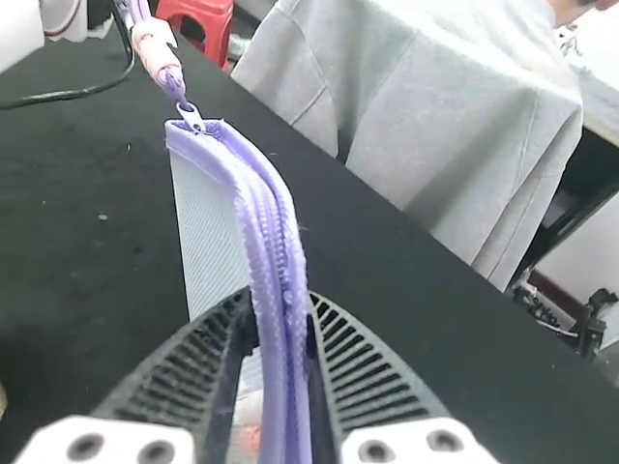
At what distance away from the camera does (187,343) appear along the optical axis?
10.7cm

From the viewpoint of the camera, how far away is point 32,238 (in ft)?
1.324

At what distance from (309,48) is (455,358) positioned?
17.99 inches

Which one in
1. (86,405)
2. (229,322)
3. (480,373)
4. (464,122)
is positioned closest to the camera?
(229,322)

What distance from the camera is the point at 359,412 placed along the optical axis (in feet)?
0.288

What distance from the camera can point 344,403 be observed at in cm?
9.0

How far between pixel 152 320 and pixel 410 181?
436 mm

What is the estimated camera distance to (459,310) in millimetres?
502

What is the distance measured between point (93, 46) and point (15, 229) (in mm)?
378

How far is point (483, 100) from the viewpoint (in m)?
0.587

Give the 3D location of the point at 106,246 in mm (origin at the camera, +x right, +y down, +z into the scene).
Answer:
(-188, 18, 421)

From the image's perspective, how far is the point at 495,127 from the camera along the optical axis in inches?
23.94

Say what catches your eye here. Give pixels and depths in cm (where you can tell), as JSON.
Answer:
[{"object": "grey jacket", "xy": [415, 115], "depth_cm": 61.4}, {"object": "red stool", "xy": [198, 14]}]

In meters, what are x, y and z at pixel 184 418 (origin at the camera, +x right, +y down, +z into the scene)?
(-0.023, 0.038, 0.087)

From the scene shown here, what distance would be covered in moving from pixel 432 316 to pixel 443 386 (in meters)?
0.081

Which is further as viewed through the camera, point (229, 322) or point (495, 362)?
point (495, 362)

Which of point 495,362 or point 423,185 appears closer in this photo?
point 495,362

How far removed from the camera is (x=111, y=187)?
47.5 centimetres
